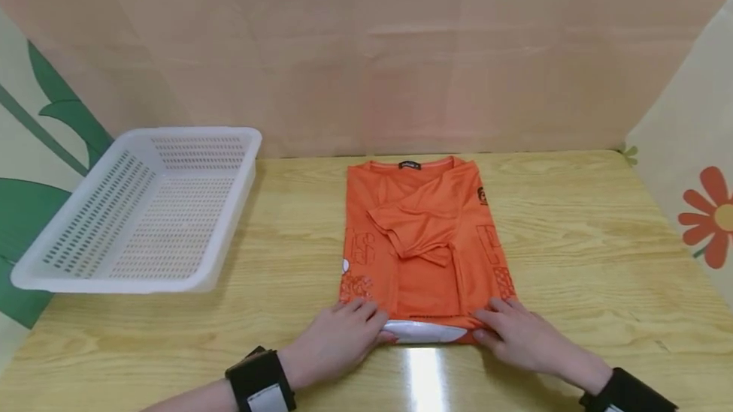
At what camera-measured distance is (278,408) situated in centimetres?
37.3

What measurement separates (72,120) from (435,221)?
0.636 m

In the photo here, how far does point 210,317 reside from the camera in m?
0.538

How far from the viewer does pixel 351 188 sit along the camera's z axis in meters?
0.675

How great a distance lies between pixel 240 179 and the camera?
57.6 cm

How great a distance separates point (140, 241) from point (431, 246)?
0.499 meters

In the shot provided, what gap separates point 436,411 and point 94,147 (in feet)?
7.544

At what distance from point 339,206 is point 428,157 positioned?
0.701 feet

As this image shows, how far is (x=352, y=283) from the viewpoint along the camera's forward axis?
549 millimetres

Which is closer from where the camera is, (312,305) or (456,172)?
(312,305)

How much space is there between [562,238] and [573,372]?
0.283 m

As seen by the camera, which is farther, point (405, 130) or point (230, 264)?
point (405, 130)

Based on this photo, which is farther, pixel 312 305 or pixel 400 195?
pixel 400 195

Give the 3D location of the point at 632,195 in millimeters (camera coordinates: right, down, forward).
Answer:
(489, -22, 643)

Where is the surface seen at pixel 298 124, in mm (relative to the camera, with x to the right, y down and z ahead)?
(-127, -169, 666)

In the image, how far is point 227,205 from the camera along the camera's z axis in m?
0.541

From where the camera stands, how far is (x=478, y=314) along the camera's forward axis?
1.515ft

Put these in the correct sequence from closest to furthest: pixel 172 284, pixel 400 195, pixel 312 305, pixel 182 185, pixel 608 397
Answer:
1. pixel 608 397
2. pixel 172 284
3. pixel 312 305
4. pixel 400 195
5. pixel 182 185

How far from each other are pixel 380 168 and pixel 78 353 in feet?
1.832

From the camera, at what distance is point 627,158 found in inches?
27.33

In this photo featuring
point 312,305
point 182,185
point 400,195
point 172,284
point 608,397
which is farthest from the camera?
point 182,185

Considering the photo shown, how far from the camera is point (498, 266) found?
0.544m

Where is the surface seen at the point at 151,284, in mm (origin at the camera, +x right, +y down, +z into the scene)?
(-279, 113, 478)
